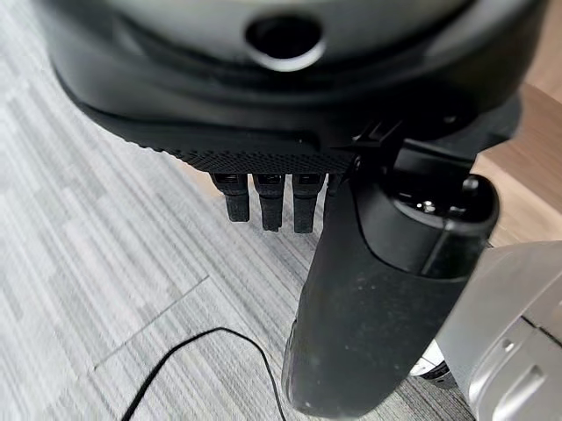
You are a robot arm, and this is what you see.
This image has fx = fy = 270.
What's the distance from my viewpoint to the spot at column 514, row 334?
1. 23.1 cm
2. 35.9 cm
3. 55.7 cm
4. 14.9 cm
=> 4
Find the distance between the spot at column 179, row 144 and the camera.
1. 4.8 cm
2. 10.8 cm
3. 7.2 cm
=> 3
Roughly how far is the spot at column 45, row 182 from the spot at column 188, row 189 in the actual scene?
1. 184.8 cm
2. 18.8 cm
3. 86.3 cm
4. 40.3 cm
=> 4
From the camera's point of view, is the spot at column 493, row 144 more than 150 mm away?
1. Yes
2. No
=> 2
